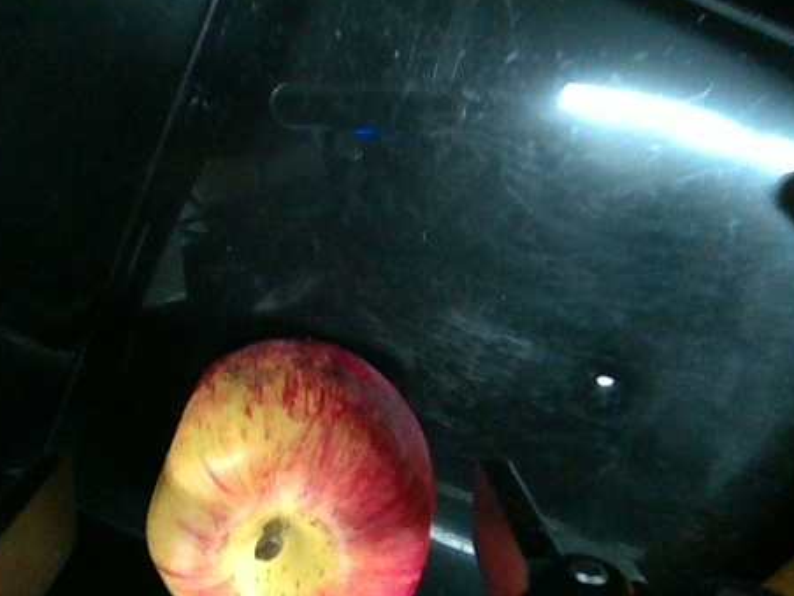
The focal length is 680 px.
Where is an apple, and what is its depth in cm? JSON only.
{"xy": [295, 496], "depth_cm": 14.5}
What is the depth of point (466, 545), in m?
0.21
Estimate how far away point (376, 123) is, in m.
0.19
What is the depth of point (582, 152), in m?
0.19
